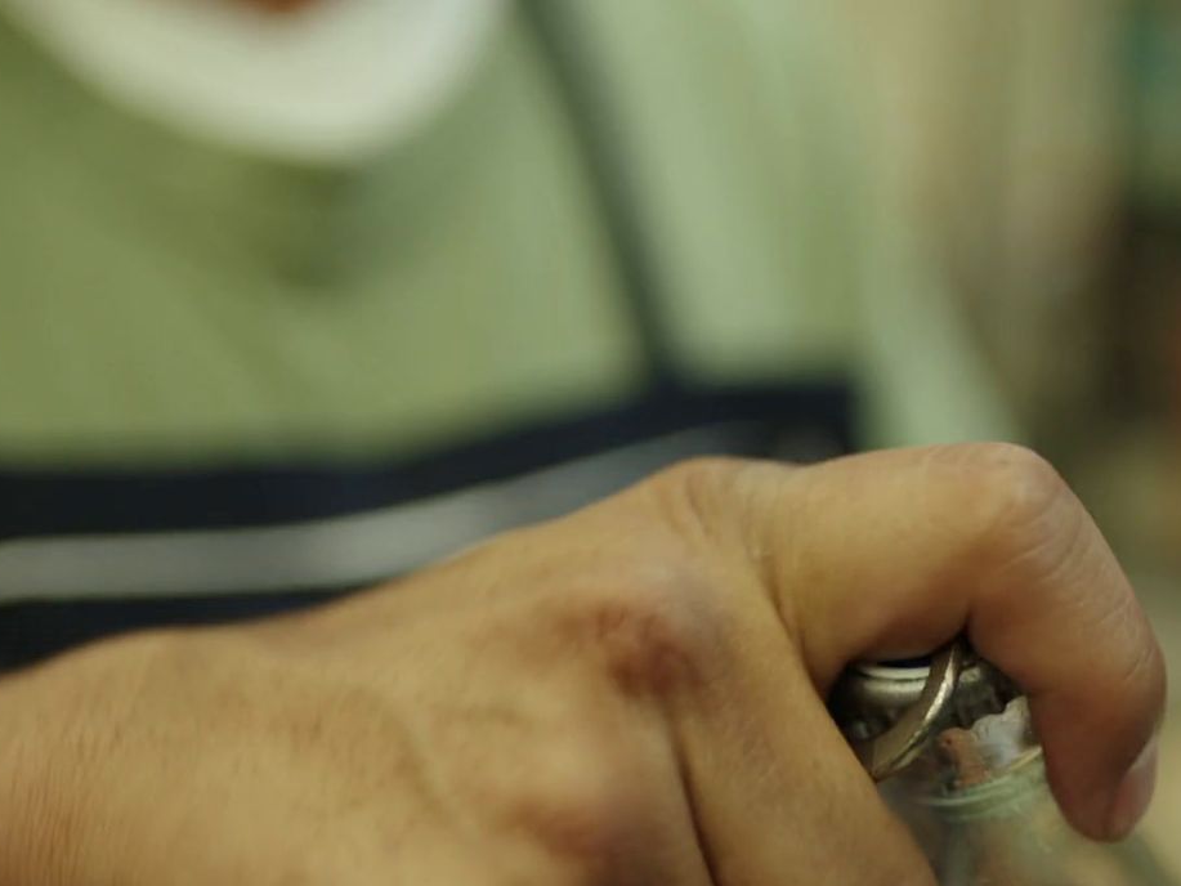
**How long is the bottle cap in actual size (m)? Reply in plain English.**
I make the bottle cap about 0.03 m.

